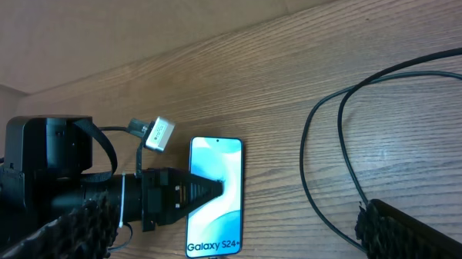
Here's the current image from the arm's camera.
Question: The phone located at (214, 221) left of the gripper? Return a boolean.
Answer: true

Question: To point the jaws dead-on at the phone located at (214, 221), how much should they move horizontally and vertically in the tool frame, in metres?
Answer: You'd move 0.042m left and 0.200m down.

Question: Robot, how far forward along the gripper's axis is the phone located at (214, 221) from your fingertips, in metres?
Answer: 0.182m from the fingertips.

